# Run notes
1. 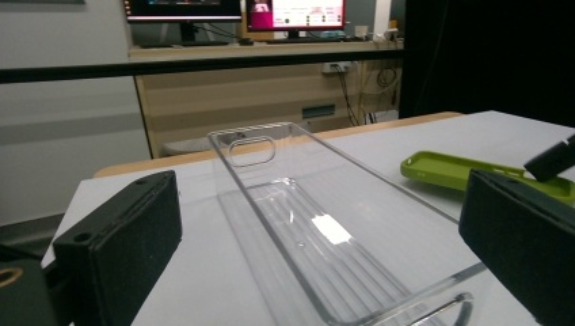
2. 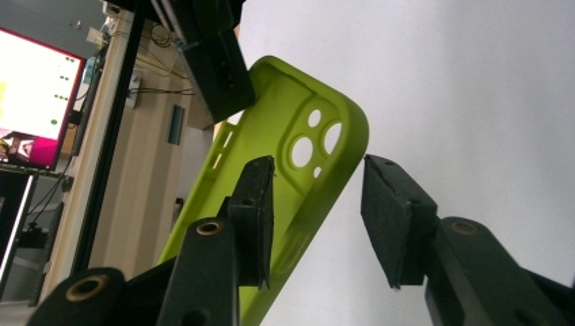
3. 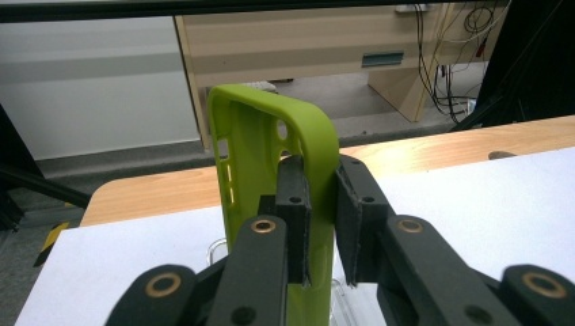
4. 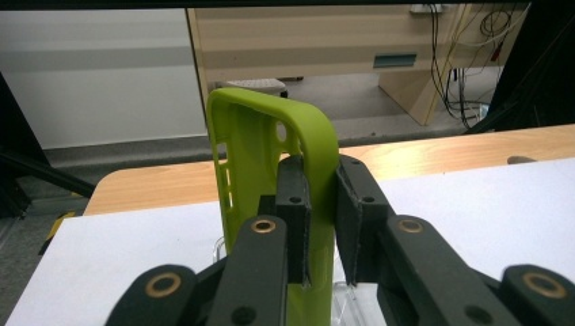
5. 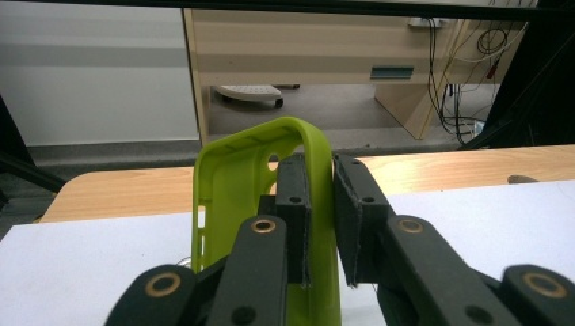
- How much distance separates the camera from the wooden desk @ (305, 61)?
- about 129.8 cm
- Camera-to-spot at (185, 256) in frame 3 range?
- about 26.5 cm
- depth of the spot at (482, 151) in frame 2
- about 20.3 cm
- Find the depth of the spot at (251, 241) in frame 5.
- about 6.6 cm
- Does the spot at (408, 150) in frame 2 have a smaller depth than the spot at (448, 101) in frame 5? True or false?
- true
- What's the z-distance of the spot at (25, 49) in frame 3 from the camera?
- about 104.8 cm
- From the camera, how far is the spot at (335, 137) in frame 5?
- about 164.2 cm
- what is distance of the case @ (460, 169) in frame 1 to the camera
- about 36.3 cm
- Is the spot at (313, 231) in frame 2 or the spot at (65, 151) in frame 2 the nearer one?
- the spot at (313, 231) in frame 2
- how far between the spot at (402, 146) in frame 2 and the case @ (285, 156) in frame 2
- about 15.5 cm
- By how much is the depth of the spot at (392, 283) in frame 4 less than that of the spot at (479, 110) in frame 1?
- 133.0 cm
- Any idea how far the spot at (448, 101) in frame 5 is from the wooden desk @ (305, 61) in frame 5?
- about 85.5 cm
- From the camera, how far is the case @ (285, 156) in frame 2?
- about 13.0 cm
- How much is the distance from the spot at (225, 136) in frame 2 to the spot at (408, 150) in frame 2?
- about 16.0 cm
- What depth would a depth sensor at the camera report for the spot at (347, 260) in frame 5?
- about 8.6 cm
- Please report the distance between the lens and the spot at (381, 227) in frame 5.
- about 7.6 cm
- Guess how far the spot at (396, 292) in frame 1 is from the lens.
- about 20.4 cm
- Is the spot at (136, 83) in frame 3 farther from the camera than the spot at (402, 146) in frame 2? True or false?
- true
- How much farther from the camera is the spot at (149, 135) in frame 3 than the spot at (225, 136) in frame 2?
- 119.9 cm
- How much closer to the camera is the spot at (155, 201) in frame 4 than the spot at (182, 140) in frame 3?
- 108.4 cm
